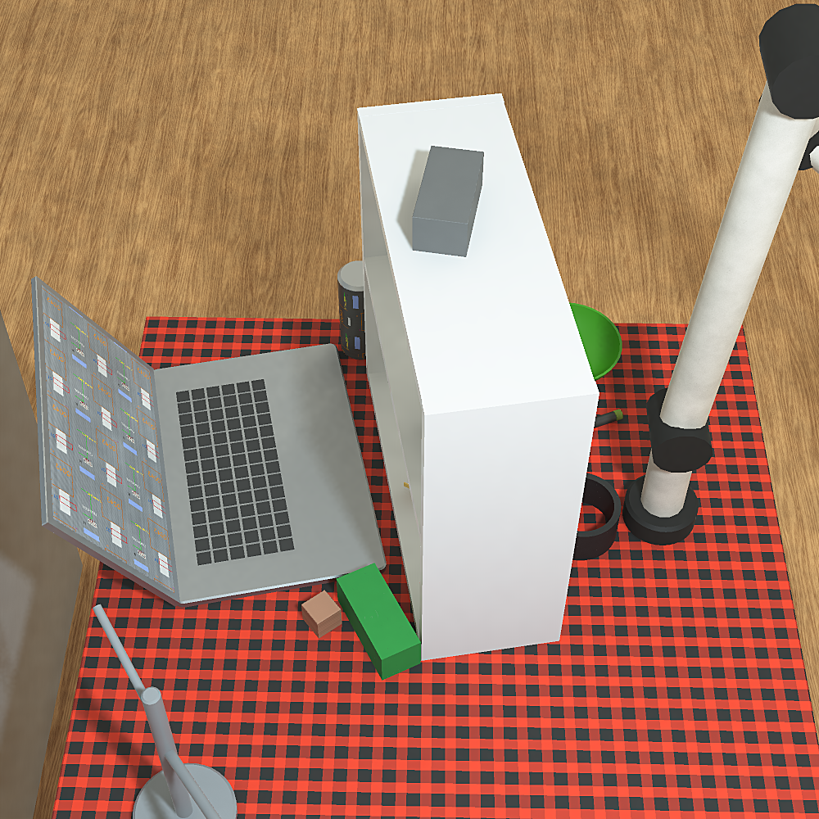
<question>Report the depth value at the spot at (x=520, y=624). Give it in feet.</question>
<answer>5.0 ft</answer>
<question>Depth check: which is nearer the camera, the spot at (x=128, y=337) or the block at pixel (x=321, y=613)?</question>
<answer>the block at pixel (x=321, y=613)</answer>
<question>If you measured straight from the spot at (x=520, y=624) to the block at pixel (x=321, y=613) with a ruler, what would you get? Give it in feet.</question>
<answer>0.7 ft</answer>
